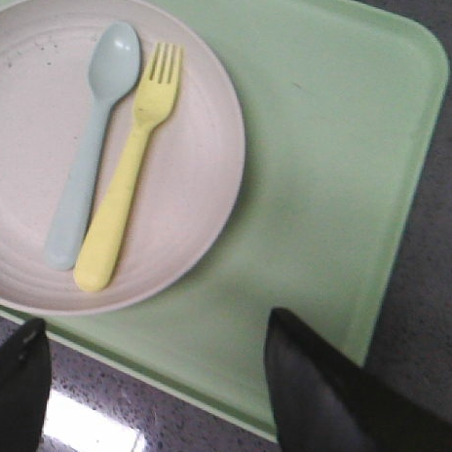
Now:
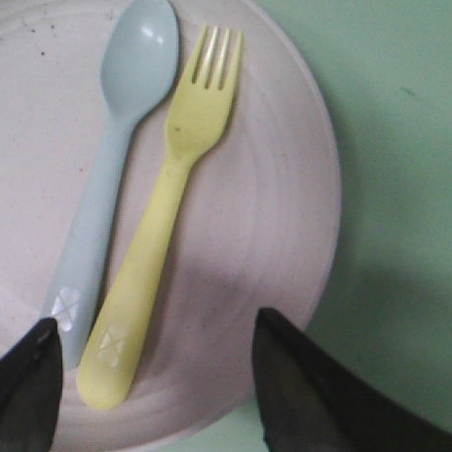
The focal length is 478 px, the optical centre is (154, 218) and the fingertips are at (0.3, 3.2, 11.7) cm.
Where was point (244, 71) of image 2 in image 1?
[184, 72]
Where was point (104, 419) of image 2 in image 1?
[92, 297]
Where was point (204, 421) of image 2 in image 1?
[159, 288]
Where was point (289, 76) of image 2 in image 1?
[213, 74]
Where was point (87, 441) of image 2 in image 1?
[80, 305]
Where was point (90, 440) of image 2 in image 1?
[82, 305]
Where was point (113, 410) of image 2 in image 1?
[98, 292]
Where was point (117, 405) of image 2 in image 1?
[101, 290]
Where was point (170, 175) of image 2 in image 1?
[136, 137]
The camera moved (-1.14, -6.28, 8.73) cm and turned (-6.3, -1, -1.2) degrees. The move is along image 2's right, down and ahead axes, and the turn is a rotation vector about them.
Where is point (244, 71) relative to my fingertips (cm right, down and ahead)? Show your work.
In image 1: (184, 72)
Lens distortion: small
Without the rotation = (184, 72) rotated by (6.3, 1, 1.2) degrees = (198, 13)
Parallax in y = 13 - 71 = -58 px
Pixels from centre = 13 - 218 = -205 px
Depth = (focal length * move down - pixels from centre * move ahead) / parallax = (478 * (-6.28) - (-205) * 8.73) / (-58) = (-3001.84 - (-1789.65)) / (-58) = -1212.19 / (-58) = 20.9 cm
Right of the camera = (x - centre x) * depth / focal length = (244 - 154) * 20.9 / 478 = 3.9 cm
Down from the camera = (y - centre y) * depth / focal length = (71 - 218) * 20.9 / 478 = -6.4 cm
Offset = (right, down, depth) - fingertips = (3.9, -6.4, 20.9) - (0.3, 3.2, 11.7) = (3.6, -9.6, 9.2) cm
Between the fingers? no
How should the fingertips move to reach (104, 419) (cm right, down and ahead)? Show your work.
In image 1: (92, 297)
Lens distortion: small
Without the rotation = (92, 297) rotated by (6.3, 1, 1.2) degrees = (100, 242)
Parallax in y = 242 - 419 = -177 px
Pixels from centre = 242 - 218 = 24 px
Depth = (focal length * move down - pixels from centre * move ahead) / parallax = (478 * (-6.28) - 24 * 8.73) / (-177) = (-3001.84 - 209.52) / (-177) = -3211.36 / (-177) = 18.1 cm
Right of the camera = (x - centre x) * depth / focal length = (104 - 154) * 18.1 / 478 = -1.9 cm
Down from the camera = (y - centre y) * depth / focal length = (419 - 218) * 18.1 / 478 = 7.6 cm
Offset = (right, down, depth) - fingertips = (-1.9, 7.6, 18.1) - (0.3, 3.2, 11.7) = (-2.2, 4.4, 6.4) cm
Between the fingers? no
